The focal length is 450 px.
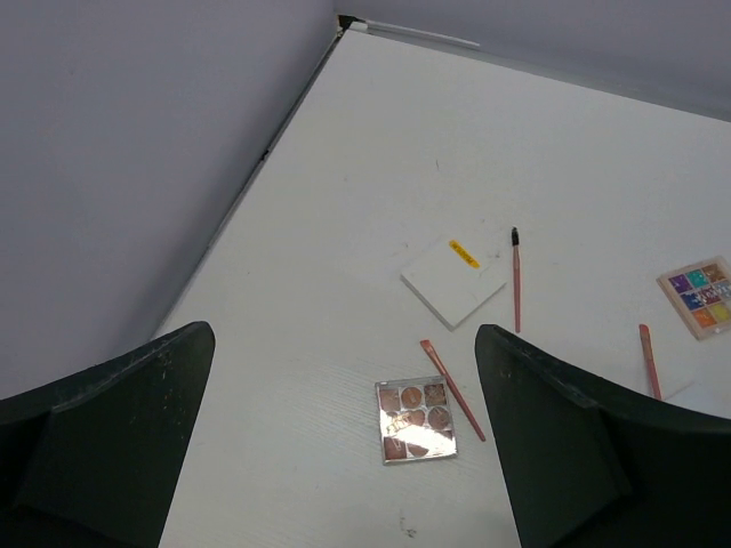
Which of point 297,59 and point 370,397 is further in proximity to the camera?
point 297,59

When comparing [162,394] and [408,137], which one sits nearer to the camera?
[162,394]

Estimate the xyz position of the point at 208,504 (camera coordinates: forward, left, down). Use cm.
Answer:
(37.4, 12.9, 18.8)

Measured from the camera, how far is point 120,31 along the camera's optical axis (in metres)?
0.325

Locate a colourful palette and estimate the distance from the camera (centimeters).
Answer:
(699,296), 43.6 centimeters

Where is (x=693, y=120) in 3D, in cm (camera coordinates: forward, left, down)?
(53.9, -40.7, -19.7)

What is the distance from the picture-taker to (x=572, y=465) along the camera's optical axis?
83 millimetres

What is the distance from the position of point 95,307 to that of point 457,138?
0.430m

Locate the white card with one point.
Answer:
(452, 281)

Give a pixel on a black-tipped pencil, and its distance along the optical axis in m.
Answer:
[515, 281], 0.452 m

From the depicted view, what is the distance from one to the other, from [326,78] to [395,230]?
0.257 meters

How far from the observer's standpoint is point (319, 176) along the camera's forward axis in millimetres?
523

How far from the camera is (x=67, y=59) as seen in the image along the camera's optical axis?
29.5 centimetres

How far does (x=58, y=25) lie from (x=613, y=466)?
36.8 centimetres

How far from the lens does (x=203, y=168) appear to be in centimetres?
48.3

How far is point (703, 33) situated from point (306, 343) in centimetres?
55.9

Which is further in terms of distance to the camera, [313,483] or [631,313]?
[631,313]

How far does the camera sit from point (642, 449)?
2.45 inches

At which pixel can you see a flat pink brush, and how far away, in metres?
(452,389), 0.407 metres

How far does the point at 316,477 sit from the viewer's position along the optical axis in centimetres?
38.0

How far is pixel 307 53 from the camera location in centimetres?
61.9
